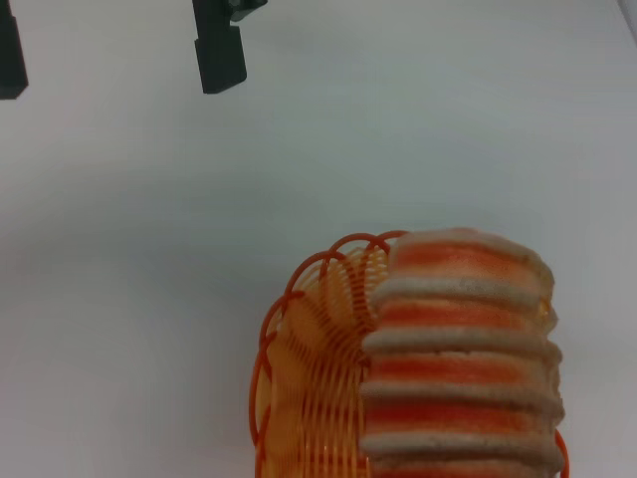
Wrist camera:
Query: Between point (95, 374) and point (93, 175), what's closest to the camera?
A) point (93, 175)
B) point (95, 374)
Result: B
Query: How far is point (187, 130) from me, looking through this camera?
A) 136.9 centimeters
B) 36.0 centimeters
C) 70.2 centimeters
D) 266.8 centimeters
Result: B
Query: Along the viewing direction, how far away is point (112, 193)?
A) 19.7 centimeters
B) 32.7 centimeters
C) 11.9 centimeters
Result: B
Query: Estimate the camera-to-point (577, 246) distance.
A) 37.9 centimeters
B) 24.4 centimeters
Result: A
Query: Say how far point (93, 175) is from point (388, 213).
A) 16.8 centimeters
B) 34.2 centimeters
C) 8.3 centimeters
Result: A
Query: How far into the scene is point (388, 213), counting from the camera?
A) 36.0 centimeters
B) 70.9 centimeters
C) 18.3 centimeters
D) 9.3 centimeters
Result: A
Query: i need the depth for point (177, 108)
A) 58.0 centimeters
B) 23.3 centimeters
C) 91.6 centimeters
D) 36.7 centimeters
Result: D
